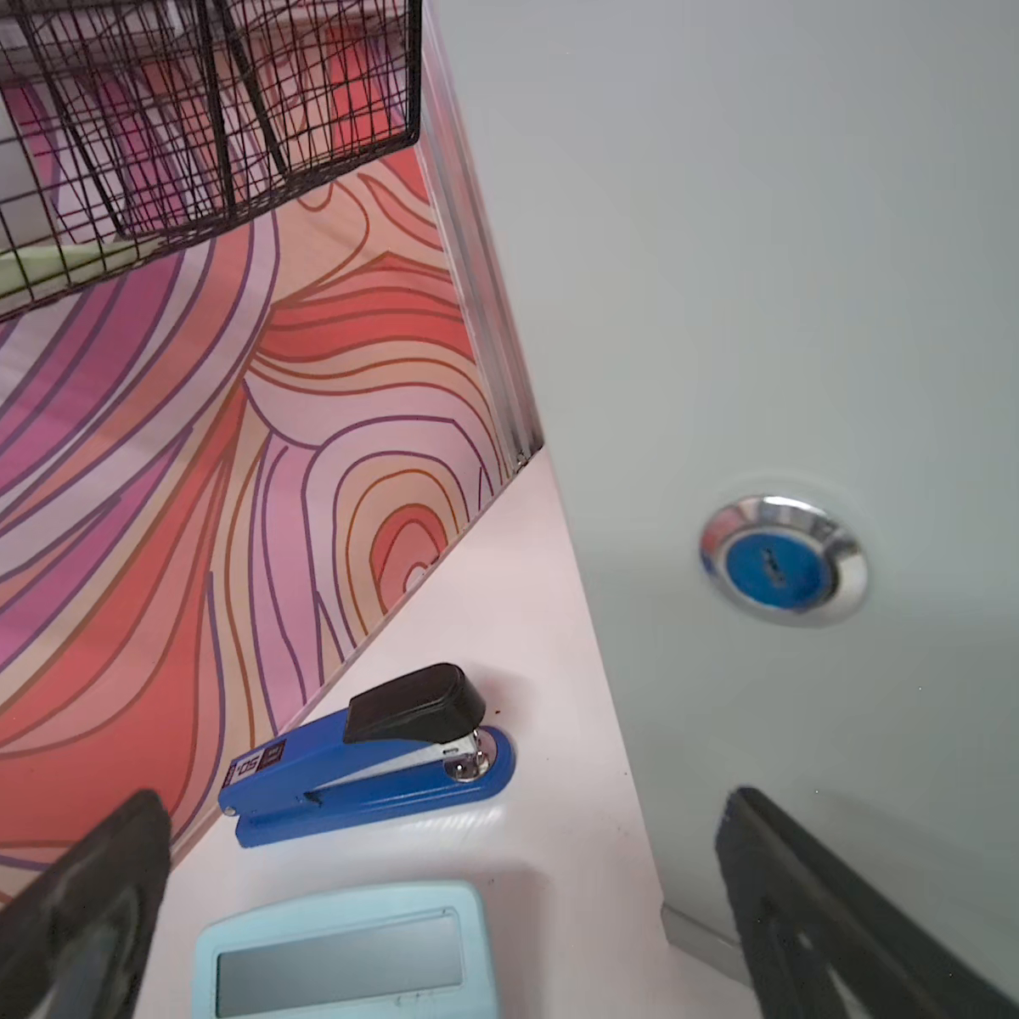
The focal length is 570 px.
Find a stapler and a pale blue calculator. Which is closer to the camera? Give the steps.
Stapler: at (402, 755), depth ≈ 28.1 cm
Pale blue calculator: at (385, 949), depth ≈ 20.4 cm
Depths: 20.4 < 28.1
Closer to the camera: pale blue calculator
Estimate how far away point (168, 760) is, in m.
0.37
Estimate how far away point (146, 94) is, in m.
0.31
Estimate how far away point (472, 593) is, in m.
0.41
